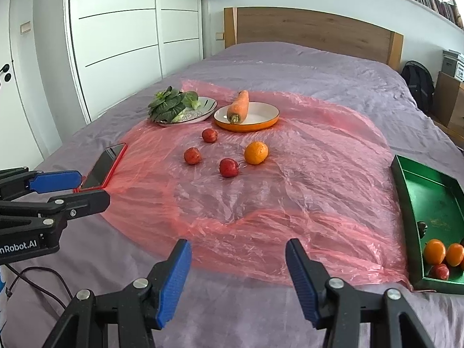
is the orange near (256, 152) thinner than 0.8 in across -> Nope.
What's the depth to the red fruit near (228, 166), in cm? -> That's 34.3 cm.
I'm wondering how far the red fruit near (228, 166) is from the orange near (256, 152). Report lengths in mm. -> About 58 mm, straight-line.
